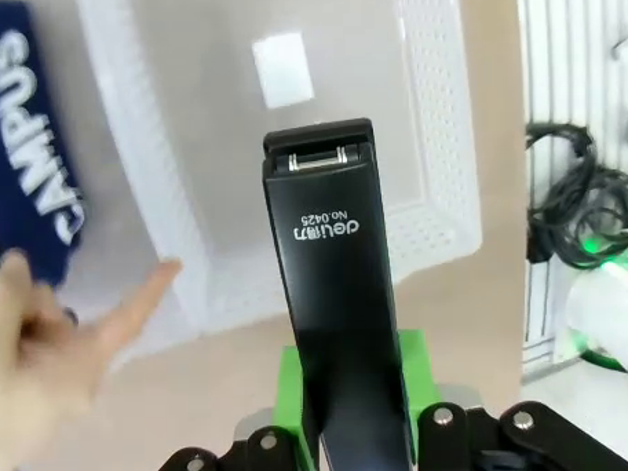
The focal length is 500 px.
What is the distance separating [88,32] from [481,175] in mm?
327

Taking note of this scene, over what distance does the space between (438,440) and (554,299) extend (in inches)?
26.67

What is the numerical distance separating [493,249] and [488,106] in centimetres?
13.9

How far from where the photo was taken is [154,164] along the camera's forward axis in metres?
0.306

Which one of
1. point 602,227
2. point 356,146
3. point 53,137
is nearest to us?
point 356,146

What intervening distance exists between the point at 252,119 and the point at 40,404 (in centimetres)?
24.3

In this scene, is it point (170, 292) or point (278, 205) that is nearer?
point (278, 205)

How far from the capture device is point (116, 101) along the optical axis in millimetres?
265

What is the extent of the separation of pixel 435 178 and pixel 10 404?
330mm

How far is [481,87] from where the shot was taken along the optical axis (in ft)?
1.246

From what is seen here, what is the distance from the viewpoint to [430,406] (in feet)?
0.356

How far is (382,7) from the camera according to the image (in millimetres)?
339

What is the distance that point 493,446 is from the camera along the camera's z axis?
3.81 inches

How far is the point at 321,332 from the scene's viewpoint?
129 millimetres

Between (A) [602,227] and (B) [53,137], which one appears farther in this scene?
(A) [602,227]

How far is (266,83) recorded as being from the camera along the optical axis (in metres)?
0.349

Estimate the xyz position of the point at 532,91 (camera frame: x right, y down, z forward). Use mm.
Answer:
(258, -171, 539)

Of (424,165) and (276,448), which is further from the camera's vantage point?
(424,165)

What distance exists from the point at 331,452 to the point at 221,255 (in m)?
0.273

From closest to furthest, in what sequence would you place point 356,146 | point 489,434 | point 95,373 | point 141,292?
point 489,434 → point 356,146 → point 95,373 → point 141,292

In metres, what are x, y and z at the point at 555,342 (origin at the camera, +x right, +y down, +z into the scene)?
(0.385, 0.173, 0.726)

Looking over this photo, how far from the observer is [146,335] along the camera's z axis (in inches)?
13.63

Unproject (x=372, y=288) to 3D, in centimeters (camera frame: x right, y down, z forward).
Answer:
(1.5, 1.3, 12.4)
